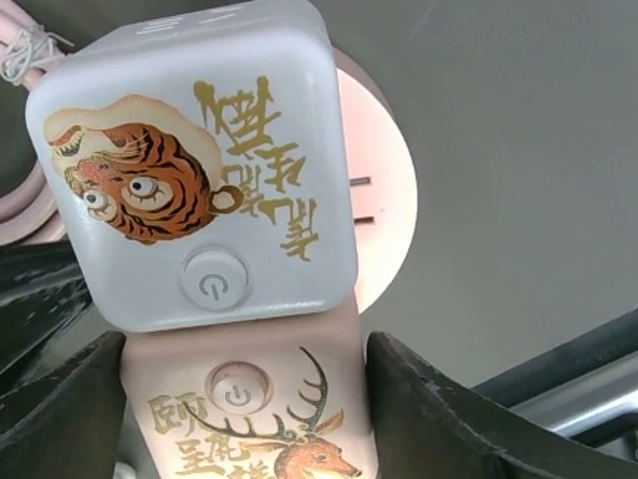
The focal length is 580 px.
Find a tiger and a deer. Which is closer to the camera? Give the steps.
Tiger: at (139, 182), depth ≈ 11.1 cm
Deer: at (307, 454), depth ≈ 13.7 cm
Depths: 11.1 < 13.7
Answer: tiger
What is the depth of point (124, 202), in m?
0.113
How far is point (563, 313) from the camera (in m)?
0.227
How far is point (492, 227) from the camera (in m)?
0.210
